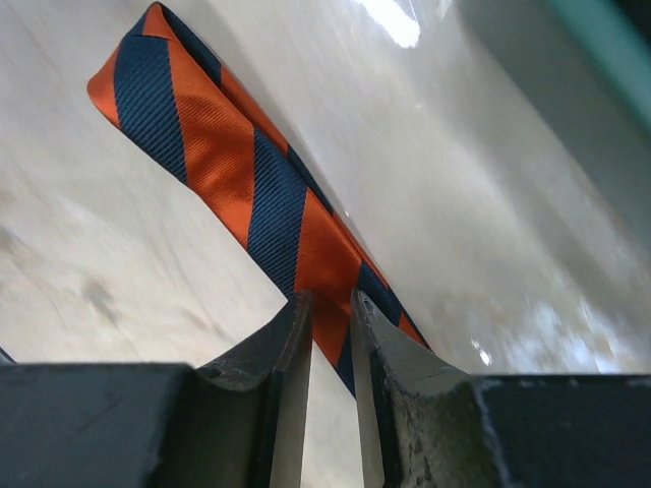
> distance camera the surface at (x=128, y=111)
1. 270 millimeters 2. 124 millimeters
2
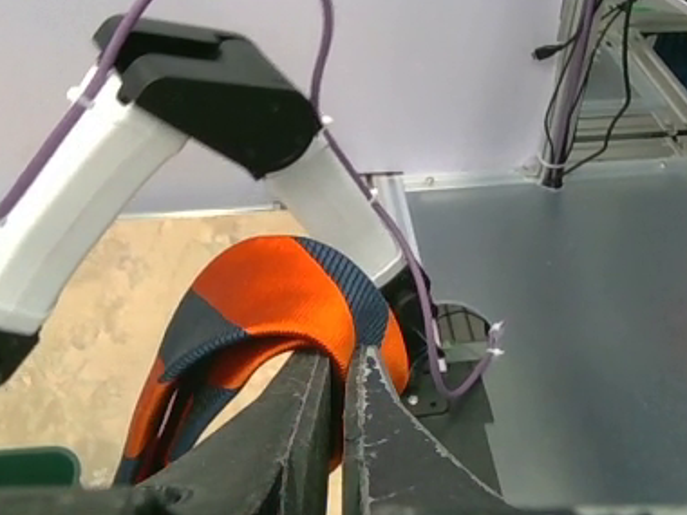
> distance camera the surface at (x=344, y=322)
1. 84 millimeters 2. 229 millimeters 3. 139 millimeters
3
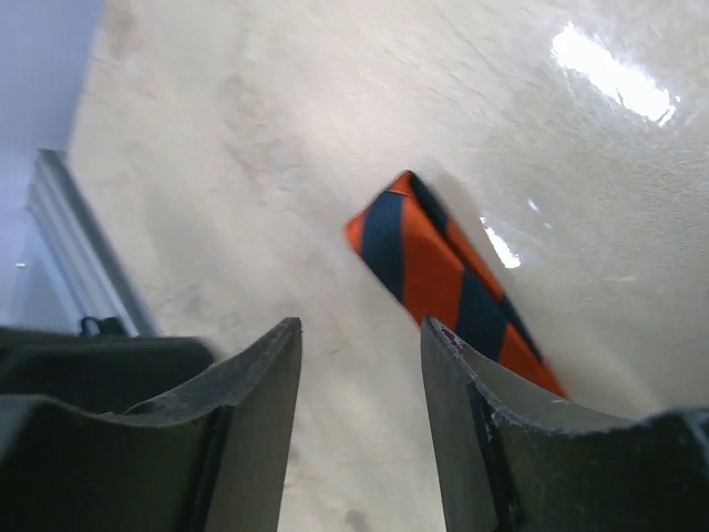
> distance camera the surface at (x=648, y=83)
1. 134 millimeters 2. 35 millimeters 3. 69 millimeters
1
